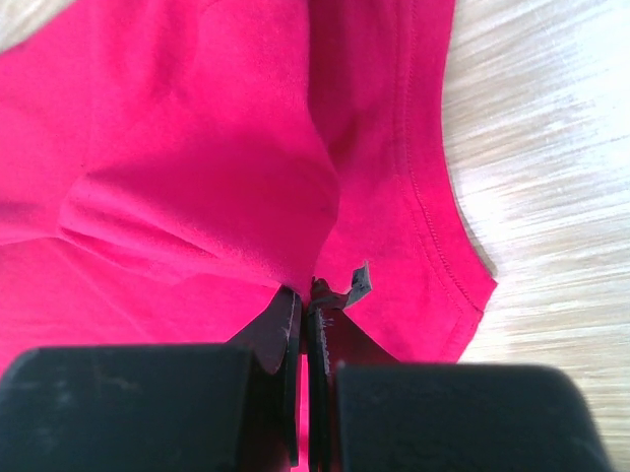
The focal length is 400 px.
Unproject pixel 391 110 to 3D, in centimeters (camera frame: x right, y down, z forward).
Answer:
(3.5, -5.7, 17.9)

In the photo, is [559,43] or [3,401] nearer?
[3,401]

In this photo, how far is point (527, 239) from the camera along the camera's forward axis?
0.186 m

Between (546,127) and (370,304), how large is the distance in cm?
12.6

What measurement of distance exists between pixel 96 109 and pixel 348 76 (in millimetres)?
147

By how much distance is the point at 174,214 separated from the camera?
0.525 ft

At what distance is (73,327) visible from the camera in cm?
36.8

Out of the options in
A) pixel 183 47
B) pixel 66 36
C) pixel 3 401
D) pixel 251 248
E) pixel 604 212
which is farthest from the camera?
pixel 66 36

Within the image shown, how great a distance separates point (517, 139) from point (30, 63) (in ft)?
0.900

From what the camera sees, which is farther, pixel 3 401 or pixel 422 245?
pixel 422 245

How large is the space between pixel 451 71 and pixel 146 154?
14.0cm

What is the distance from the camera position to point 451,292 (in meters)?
0.209

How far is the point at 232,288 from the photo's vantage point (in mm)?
253

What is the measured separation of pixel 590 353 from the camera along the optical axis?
0.202 m

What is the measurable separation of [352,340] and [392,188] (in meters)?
0.123

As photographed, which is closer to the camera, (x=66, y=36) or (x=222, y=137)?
(x=222, y=137)

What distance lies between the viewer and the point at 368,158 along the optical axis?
193 millimetres

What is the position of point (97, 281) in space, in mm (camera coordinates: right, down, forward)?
(-175, 37, 317)

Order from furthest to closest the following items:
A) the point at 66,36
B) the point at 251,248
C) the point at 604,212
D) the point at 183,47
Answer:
the point at 66,36 → the point at 183,47 → the point at 604,212 → the point at 251,248

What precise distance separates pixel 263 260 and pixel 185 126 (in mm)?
82

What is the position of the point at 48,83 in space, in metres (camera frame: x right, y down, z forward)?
(-0.162, -0.093, 0.238)

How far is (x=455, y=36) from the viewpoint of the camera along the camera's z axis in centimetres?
16.0

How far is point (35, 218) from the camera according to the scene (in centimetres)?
29.1
